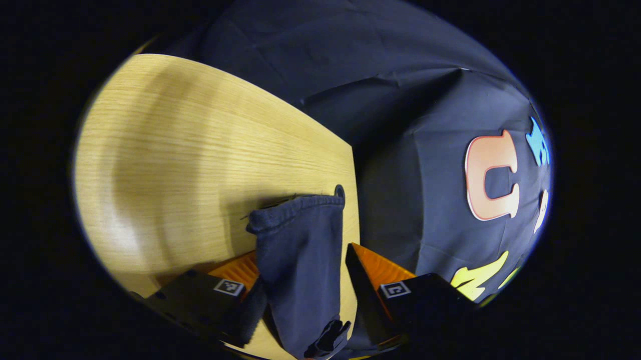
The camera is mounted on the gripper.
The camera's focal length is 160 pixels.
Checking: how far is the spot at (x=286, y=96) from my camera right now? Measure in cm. 41.8 cm from the camera.
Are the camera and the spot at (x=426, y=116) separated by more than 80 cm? No.
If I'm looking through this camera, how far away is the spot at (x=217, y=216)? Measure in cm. Somewhere near 9.6 cm.
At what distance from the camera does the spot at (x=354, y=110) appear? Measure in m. It's roughly 0.415 m from the lens.
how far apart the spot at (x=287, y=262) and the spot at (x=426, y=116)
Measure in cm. That's roughly 45.3 cm.
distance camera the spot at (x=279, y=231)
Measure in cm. 11.6 cm or so.
